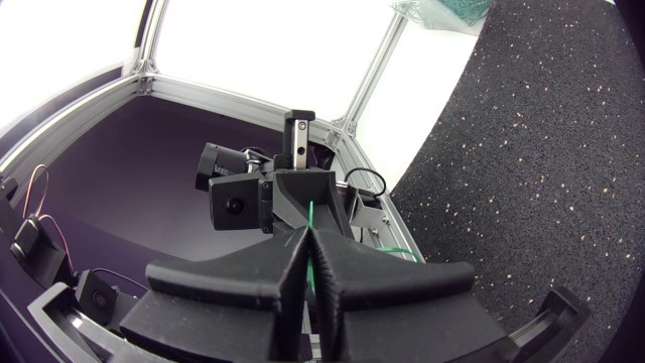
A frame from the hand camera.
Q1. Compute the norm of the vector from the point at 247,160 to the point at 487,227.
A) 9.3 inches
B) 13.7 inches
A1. B) 13.7 inches

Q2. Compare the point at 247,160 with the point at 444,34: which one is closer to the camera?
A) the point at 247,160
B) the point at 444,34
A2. A) the point at 247,160

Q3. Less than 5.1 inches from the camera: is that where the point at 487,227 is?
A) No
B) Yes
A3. A) No

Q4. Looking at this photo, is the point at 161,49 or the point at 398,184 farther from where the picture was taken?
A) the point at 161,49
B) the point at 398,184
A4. A) the point at 161,49

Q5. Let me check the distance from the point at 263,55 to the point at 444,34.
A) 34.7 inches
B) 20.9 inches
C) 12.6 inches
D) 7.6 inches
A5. B) 20.9 inches

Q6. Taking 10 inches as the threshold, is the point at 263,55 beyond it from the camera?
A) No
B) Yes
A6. B) Yes

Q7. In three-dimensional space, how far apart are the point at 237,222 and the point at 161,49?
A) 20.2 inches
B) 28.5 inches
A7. B) 28.5 inches

